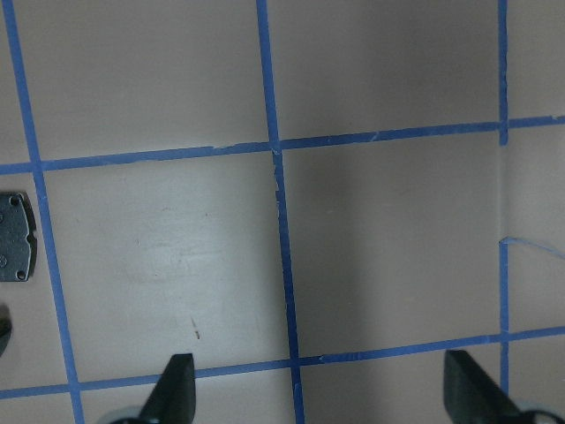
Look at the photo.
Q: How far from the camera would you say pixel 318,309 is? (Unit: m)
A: 0.449 meters
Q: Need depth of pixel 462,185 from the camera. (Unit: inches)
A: 17.3 inches
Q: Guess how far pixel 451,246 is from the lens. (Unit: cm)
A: 44.8 centimeters
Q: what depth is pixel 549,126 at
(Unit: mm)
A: 437 millimeters
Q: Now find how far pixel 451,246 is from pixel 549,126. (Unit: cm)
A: 16.4 centimeters
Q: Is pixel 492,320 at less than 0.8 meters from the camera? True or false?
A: true
